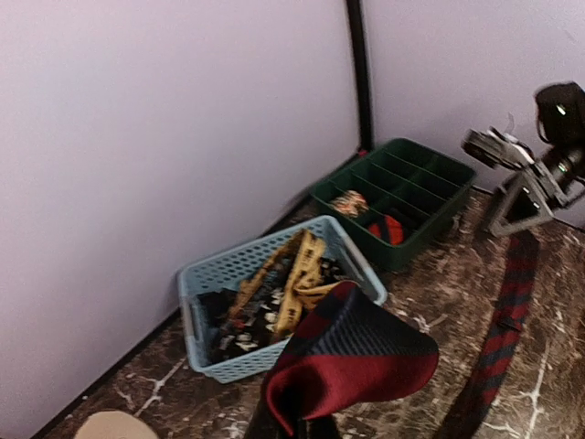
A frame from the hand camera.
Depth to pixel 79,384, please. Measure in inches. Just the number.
18.2
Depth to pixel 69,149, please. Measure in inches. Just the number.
14.1
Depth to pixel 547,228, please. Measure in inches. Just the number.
20.6
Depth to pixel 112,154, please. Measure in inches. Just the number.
16.2
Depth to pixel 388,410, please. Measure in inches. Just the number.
14.5
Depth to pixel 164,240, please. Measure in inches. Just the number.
20.8
